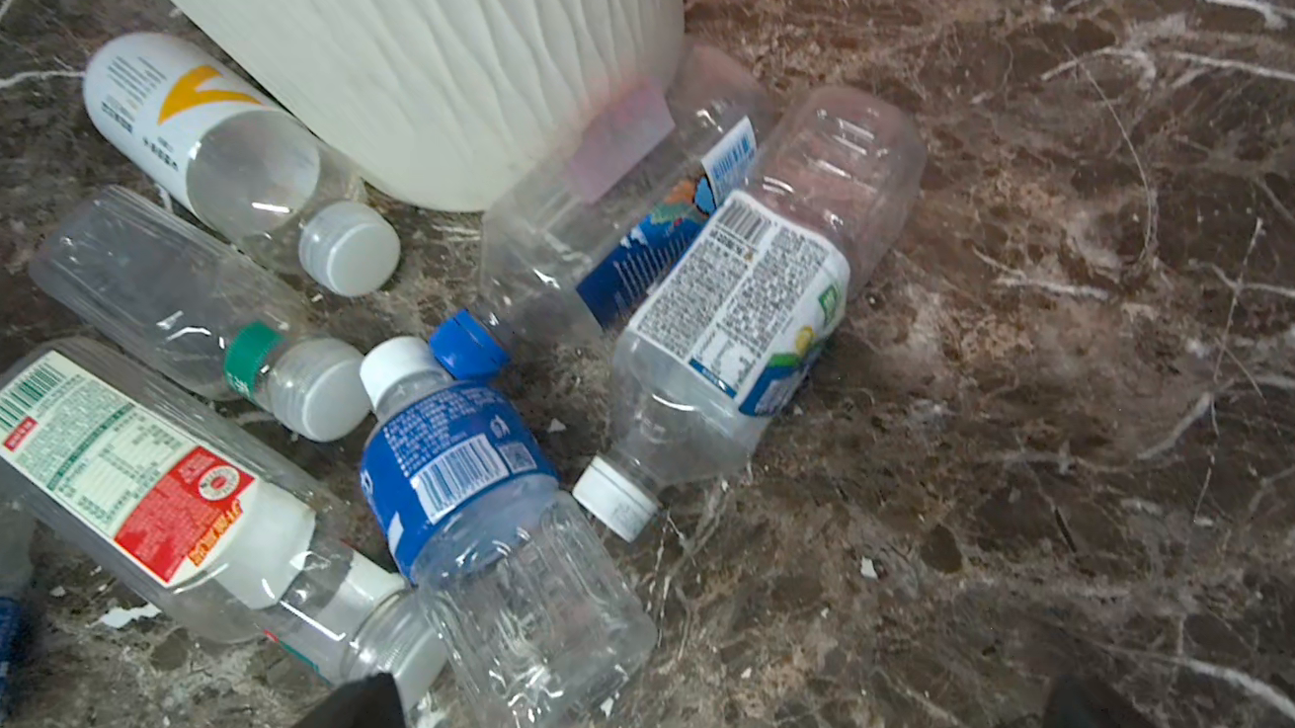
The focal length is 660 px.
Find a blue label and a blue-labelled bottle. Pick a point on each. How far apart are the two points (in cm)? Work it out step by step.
Blue label: pixel (451, 446), depth ≈ 24.5 cm
Blue-labelled bottle: pixel (530, 603), depth ≈ 22.6 cm
Offset in the image plane ≈ 5.8 cm
Depth offset = 24.5 - 22.6 = 1.9 cm
Distance = √(offset in the image plane² + depth offset²) = √(5.8² + 1.9²) = 6.1 cm
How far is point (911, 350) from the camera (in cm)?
30.3
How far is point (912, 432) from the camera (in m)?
0.289
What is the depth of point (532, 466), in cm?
25.5
